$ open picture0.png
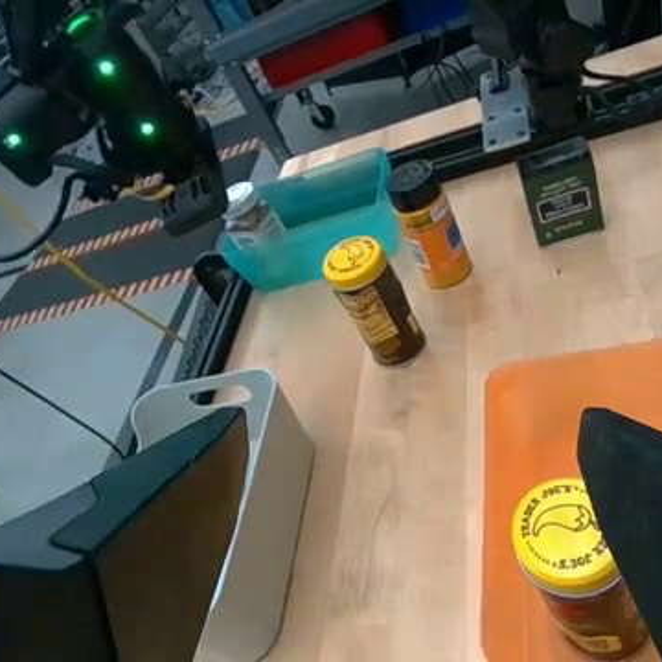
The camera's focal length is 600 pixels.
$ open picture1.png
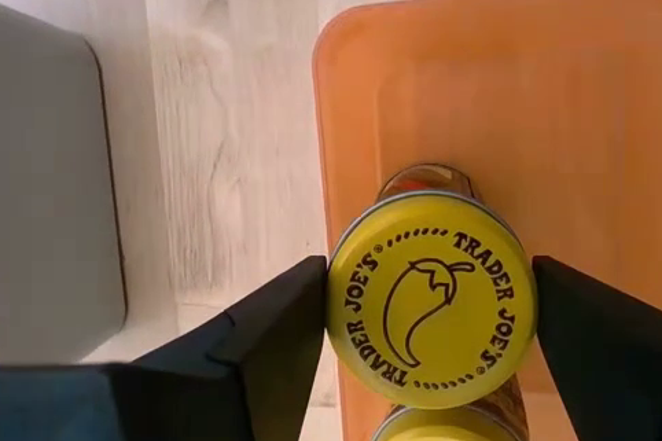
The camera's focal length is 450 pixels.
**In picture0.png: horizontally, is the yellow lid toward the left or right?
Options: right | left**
right

